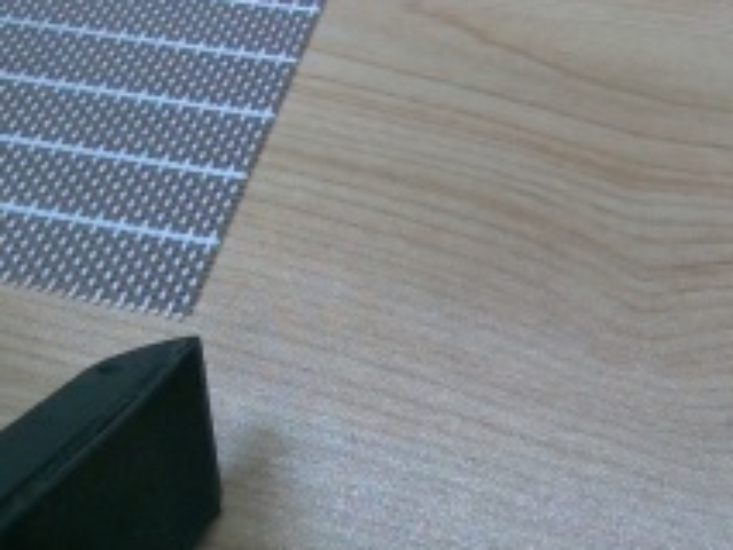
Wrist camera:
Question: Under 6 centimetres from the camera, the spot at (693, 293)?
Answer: No

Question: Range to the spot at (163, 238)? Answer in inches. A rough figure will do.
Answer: Depth: 5 inches.

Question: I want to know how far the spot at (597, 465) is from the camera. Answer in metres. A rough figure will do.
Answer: Roughly 0.09 metres from the viewpoint.

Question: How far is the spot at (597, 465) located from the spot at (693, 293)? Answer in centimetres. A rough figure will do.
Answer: I get 3 centimetres.

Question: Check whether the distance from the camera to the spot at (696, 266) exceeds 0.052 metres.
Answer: Yes

